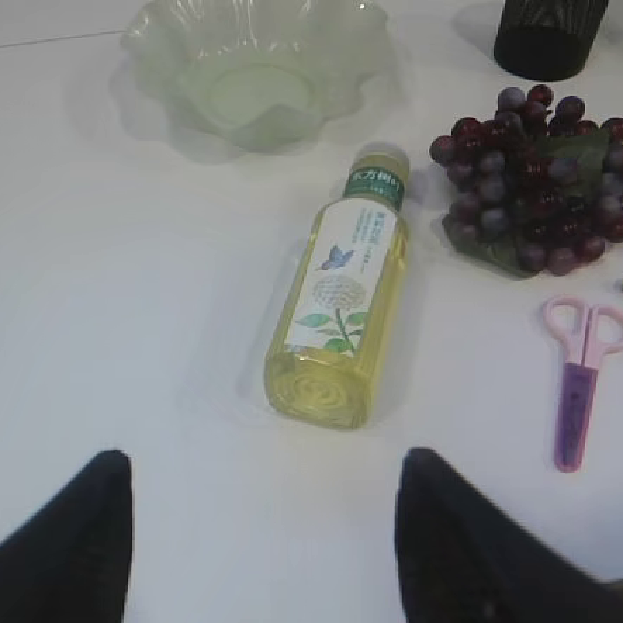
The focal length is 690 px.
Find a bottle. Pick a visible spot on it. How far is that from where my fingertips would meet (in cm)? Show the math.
Where the fingertips would meet: at (264, 496), depth ≈ 12.0 cm
Bottle: at (329, 341), depth ≈ 35.8 cm
Ahead = object depth − fingertip depth = 35.8 − 12.0 = 23.8 cm
Right of the fingertips ≈ 3.8 cm
Down from the fingertips ≈ -1.8 cm
Total distance = √(ahead² + right² + down²) = √(23.8² + 3.8² + (-1.8)²) = 24.2 cm
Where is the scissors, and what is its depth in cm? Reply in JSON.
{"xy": [585, 350], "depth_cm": 42.1}
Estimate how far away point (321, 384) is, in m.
0.36
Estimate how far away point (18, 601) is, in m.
0.07
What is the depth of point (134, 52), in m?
0.56
